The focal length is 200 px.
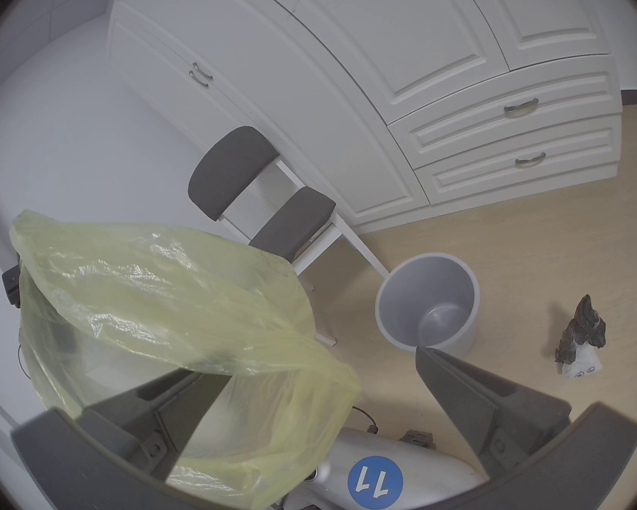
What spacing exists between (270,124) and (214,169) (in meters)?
0.277

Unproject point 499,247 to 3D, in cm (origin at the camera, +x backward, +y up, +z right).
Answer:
(-49.8, 2.5, 58.7)

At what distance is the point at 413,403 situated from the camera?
433 millimetres

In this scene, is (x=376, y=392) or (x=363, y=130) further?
(x=363, y=130)

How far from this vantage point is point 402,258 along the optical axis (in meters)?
0.772

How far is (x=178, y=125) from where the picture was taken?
2.517 feet

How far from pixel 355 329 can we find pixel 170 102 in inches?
52.14

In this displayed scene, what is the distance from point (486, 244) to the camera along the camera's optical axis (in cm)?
53.8

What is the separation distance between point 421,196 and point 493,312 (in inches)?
19.22

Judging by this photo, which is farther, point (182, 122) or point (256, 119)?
point (182, 122)

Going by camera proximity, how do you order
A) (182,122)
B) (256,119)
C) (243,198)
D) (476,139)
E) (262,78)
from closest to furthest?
1. (476,139)
2. (262,78)
3. (256,119)
4. (182,122)
5. (243,198)

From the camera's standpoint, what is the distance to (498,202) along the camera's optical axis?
0.568 m

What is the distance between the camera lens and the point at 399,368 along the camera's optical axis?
52.7 centimetres

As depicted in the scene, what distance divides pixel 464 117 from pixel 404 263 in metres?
0.460

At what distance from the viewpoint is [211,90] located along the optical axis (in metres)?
0.578

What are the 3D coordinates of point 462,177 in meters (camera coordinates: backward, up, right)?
(-0.563, 0.268, 0.501)

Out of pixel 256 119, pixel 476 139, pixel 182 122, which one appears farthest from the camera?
pixel 182 122

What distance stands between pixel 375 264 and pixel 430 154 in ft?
1.337

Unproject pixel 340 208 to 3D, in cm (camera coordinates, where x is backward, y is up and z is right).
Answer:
(-93.7, 22.2, 10.8)

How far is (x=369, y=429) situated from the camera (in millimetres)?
401

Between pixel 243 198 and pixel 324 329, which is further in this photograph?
pixel 243 198

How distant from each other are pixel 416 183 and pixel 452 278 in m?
0.410

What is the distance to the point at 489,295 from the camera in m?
0.455
